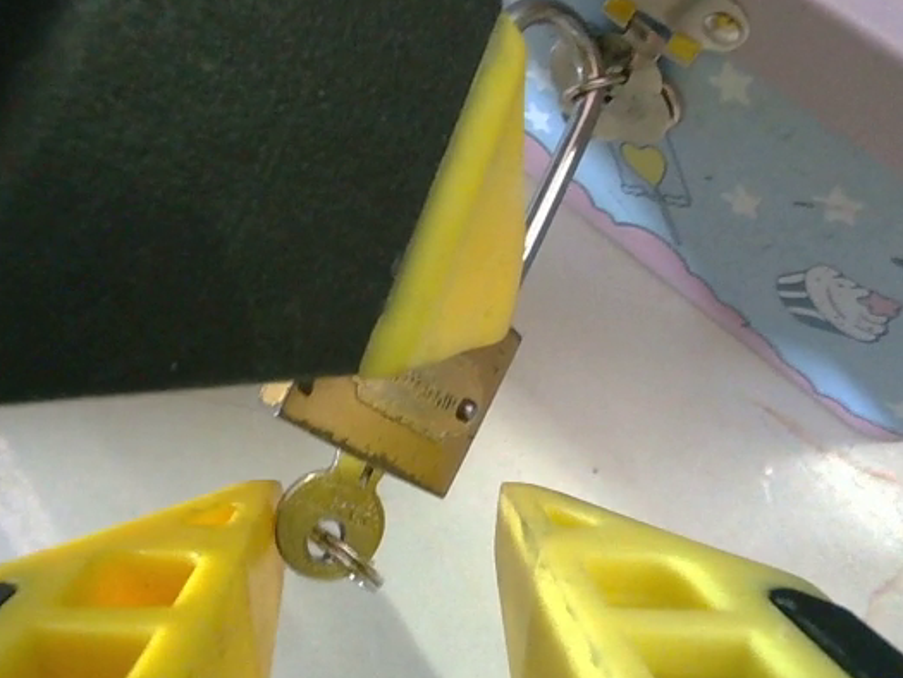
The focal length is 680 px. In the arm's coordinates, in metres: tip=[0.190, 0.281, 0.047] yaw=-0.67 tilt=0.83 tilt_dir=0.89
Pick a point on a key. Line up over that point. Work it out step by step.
Key: pixel (331, 520)
Where the gripper would land: (393, 515)
Error right in the image ≈ -0.008 m
Error up in the image ≈ -0.001 m
Image right, in the arm's axes = (cos(yaw), sin(yaw)) = (cos(-0.67), sin(-0.67)) = (0.784, -0.621)
Image up, in the arm's axes = (-sin(yaw), cos(yaw)) = (0.621, 0.784)
Move = error right · image right + error up · image up = -0.008 · (0.784, -0.621) + (-0.001) · (0.621, 0.784) = (-0.007, 0.004) m
Target = tip + move = (0.190, 0.281) + (-0.007, 0.004) = (0.183, 0.285) m
Length of the move = √((-0.007)² + 0.004²) = 0.008 m
Lined up to begin with (within 0.02 m)? 0.008 < 0.02, so yes
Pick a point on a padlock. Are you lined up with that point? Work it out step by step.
Padlock: pixel (413, 408)
Where the gripper would land: (393, 515)
Error right in the image ≈ 0.003 m
Error up in the image ≈ 0.014 m
Image right, in the arm's axes = (cos(yaw), sin(yaw)) = (cos(-0.67), sin(-0.67)) = (0.784, -0.621)
Image up, in the arm's axes = (-sin(yaw), cos(yaw)) = (0.621, 0.784)
Move = error right · image right + error up · image up = 0.003 · (0.784, -0.621) + 0.014 · (0.621, 0.784) = (0.011, 0.009) m
Target = tip + move = (0.190, 0.281) + (0.011, 0.009) = (0.201, 0.290) m
Length of the move = √(0.011² + 0.009²) = 0.014 m
Lined up (within 0.02 m)? 0.014 < 0.02, so yes
